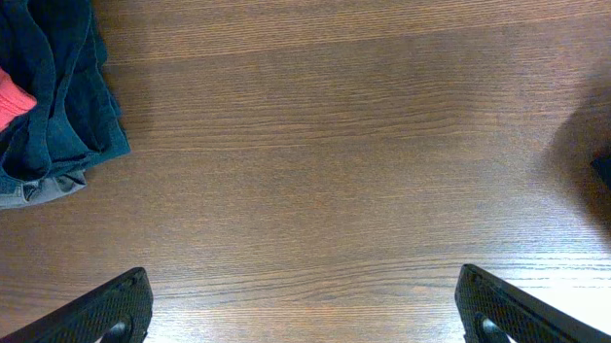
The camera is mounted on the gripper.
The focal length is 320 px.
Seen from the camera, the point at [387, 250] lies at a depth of 337 millimetres.
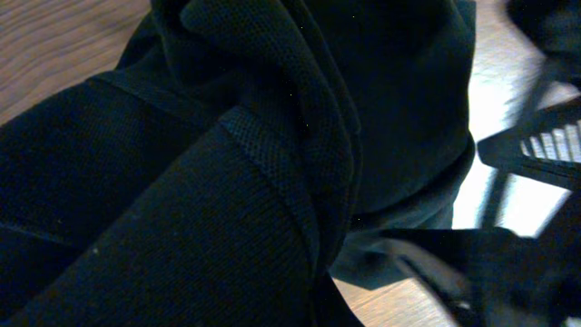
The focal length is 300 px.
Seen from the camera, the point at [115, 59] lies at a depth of 172 millimetres.
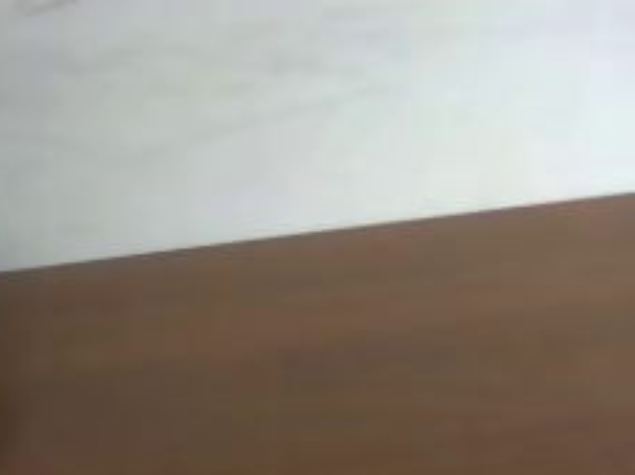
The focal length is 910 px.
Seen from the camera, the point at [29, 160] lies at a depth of 586 millimetres.
